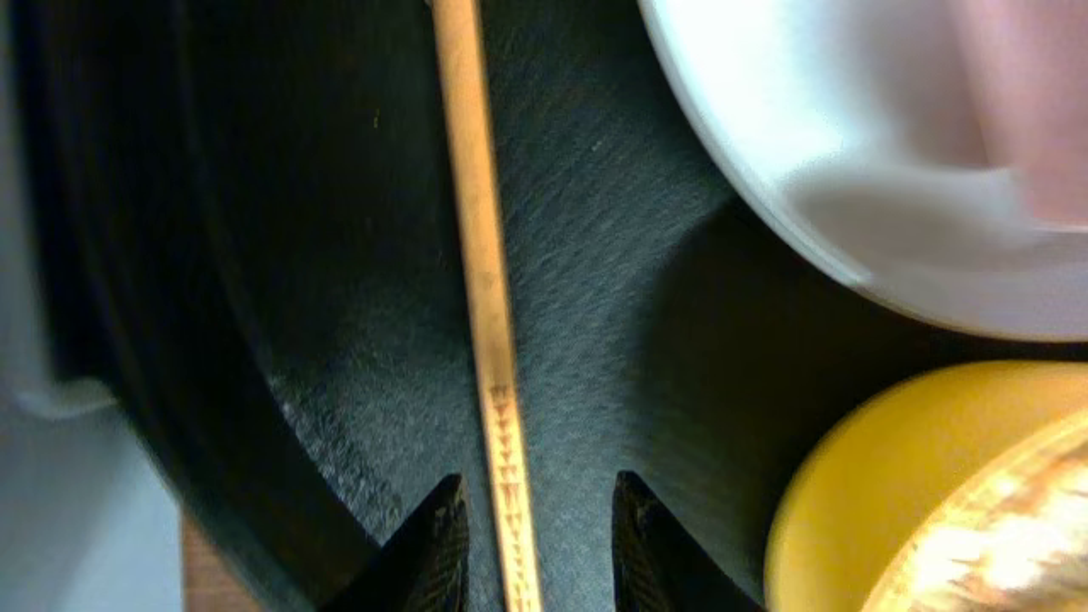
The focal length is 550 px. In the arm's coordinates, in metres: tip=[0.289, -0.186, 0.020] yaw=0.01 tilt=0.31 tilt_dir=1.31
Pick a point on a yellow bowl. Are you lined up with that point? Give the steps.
Yellow bowl: at (923, 521)
Spot straight below the gripper: (530, 440)
Gap right in the picture: about 0.067 m
Gap up in the picture: about -0.003 m
Picture right, in the arm's axes = (cos(yaw), sin(yaw)) = (cos(0.01), sin(0.01)) = (1.000, 0.010)
Picture up, in the arm's axes = (-sin(yaw), cos(yaw)) = (-0.010, 1.000)
Move = gap right * picture right + gap up * picture up = 0.067 * (1.000, 0.010) + (-0.003) * (-0.010, 1.000) = (0.067, -0.002) m
Goal = tip + move = (0.289, -0.186) + (0.067, -0.002) = (0.356, -0.188) m
Length of the move = sqrt(0.067^2 + (-0.002)^2) = 0.067 m
Lined up (within 0.02 m)? 0.067 >= 0.02, so no
